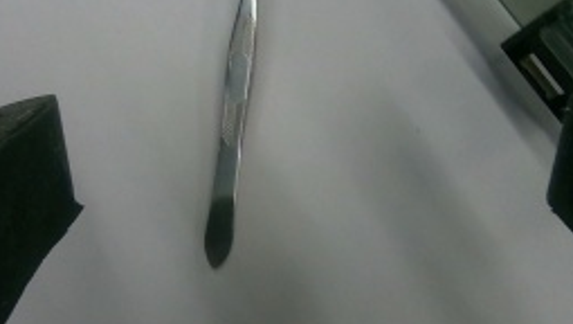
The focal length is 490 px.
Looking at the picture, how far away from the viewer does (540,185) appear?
5.25 inches

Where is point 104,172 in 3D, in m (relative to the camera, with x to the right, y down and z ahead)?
(-0.047, 0.002, 0.126)

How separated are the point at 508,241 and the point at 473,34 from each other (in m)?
0.06

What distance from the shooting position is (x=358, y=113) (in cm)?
13.2

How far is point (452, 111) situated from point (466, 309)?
0.05m

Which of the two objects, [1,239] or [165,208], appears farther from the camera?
[165,208]

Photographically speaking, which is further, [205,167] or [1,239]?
[205,167]

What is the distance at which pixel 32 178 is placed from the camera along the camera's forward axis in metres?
0.07

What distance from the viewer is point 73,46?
0.13m

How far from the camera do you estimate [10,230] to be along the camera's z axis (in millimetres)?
70

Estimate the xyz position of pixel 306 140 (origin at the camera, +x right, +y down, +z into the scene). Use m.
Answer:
(0.005, -0.006, 0.130)

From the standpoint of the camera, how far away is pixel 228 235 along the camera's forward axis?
0.13 metres

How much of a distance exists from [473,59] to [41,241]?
0.377ft

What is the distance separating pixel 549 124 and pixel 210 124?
0.303 ft

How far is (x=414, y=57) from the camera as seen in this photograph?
0.13m

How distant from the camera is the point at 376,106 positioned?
132mm

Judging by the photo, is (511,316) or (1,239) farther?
(511,316)

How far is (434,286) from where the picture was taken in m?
0.13

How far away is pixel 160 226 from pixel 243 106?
0.04 meters

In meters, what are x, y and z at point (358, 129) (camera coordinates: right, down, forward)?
(0.019, -0.009, 0.131)

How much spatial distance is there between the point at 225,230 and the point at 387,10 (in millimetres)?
74
